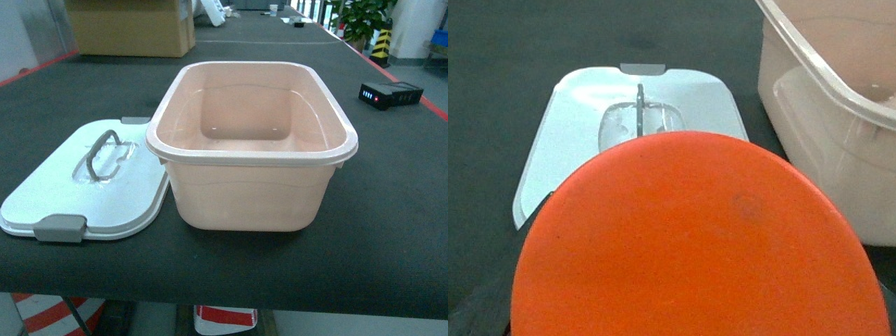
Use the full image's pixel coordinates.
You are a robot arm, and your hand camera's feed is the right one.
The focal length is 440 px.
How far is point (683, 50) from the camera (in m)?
0.750
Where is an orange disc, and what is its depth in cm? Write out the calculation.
Pixel: (702, 260)
Edges: (523, 247), (862, 247)
Size in pixels = 862 − 523 = 339 px
True size ≈ 5.0 cm
Depth = focal length × true size / size in pixels = 440 × 5.0 / 339 = 6.5 cm
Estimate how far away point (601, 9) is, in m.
0.934
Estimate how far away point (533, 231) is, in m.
0.068
